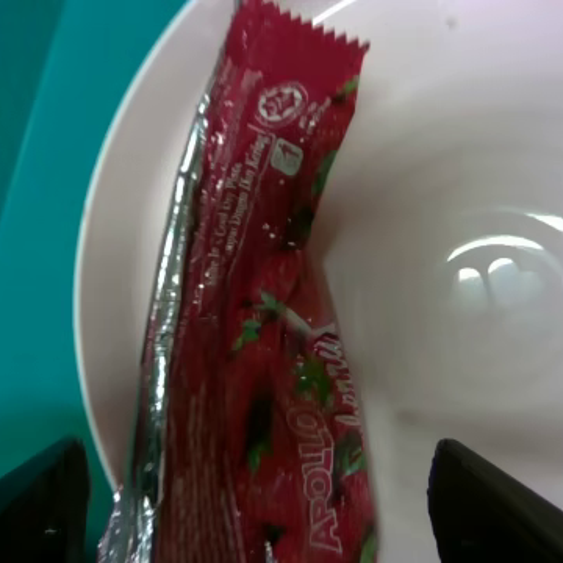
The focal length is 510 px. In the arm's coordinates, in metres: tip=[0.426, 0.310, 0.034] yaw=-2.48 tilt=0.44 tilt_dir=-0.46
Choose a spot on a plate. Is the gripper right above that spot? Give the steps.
Plate: at (537, 229)
Spot straight below the gripper: (268, 443)
Gap right in the picture: about 0.057 m
Gap up in the picture: about 0.046 m
Picture right, in the arm's axes = (cos(yaw), sin(yaw)) = (cos(-2.48), sin(-2.48)) = (-0.789, -0.614)
Picture up, in the arm's axes = (-sin(yaw), cos(yaw)) = (0.614, -0.789)
Move = gap right * picture right + gap up * picture up = 0.057 * (-0.789, -0.614) + 0.046 * (0.614, -0.789) = (-0.017, -0.071) m
Target = tip + move = (0.426, 0.310) + (-0.017, -0.071) = (0.409, 0.239) m
Distance to move = sqrt((-0.017)^2 + (-0.071)^2) = 0.073 m
Lined up (within 0.02 m)? 0.073 >= 0.02, so no
